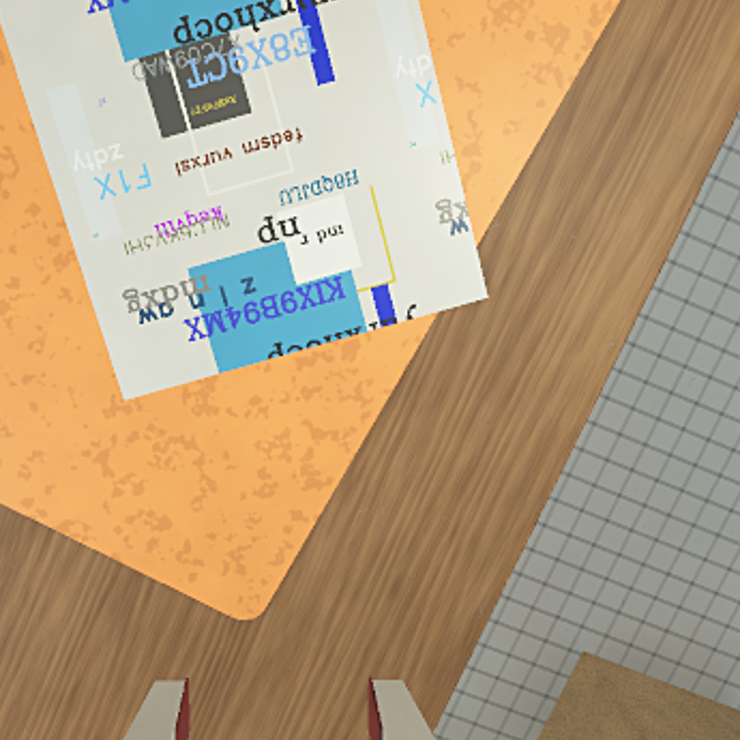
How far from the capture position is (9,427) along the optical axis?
39.4cm

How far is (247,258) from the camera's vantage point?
0.396 m

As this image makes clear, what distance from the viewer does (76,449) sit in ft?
1.317

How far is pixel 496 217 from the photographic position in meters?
0.414

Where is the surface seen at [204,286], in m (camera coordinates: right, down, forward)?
(-0.090, -0.046, 0.395)

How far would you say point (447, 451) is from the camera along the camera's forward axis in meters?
0.435

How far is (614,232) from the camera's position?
0.425 meters

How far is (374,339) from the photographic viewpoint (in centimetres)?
41.4

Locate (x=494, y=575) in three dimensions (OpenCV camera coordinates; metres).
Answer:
(0.072, 0.122, 0.454)

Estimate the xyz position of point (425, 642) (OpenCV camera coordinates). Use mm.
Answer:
(32, 164, 456)

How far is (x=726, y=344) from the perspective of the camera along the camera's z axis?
134.5 centimetres

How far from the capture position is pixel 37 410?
39.4 centimetres
